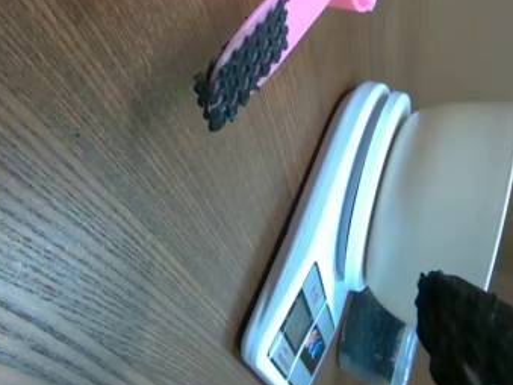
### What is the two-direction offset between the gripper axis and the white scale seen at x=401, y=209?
right 11.5cm and down 9.8cm

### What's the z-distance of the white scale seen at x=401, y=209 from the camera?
28.1cm

